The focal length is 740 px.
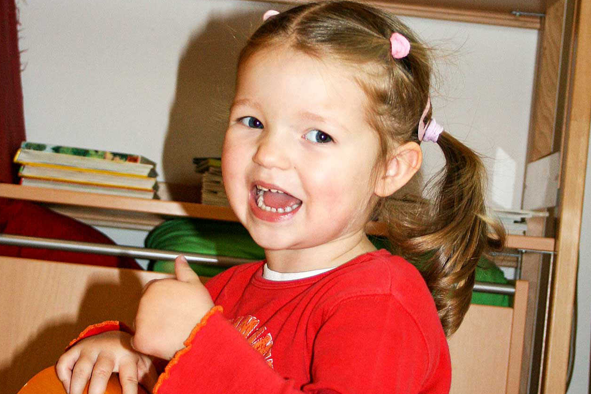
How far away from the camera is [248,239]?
127cm

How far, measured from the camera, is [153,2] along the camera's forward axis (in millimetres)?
1616

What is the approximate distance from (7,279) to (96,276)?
0.47 ft

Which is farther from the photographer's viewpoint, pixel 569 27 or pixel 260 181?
pixel 569 27

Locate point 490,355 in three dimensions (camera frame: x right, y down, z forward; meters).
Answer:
(0.31, 0.25, 1.19)

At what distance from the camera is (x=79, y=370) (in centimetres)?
71

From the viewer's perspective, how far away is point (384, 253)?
769mm

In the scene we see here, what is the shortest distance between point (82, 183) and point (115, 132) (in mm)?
394

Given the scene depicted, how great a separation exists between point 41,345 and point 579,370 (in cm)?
108

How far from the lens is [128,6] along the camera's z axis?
1.61m

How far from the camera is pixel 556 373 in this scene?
1.19 meters

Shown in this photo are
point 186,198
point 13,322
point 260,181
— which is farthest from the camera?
point 186,198

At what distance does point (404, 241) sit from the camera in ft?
2.98

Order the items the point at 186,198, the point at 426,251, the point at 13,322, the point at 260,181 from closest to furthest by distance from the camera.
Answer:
the point at 260,181 → the point at 426,251 → the point at 13,322 → the point at 186,198

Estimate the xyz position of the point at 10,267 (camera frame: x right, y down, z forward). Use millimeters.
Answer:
(-460, 113, 1181)

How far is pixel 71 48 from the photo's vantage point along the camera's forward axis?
161 cm

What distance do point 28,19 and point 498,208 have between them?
3.51ft

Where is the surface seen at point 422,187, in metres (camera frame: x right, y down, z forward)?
(0.19, -0.01, 1.12)

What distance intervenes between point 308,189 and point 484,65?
3.40 ft

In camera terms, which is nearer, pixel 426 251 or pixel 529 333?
pixel 426 251

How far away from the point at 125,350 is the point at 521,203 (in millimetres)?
1040

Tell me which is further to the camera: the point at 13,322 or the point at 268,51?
the point at 13,322

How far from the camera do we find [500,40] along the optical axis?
161 cm
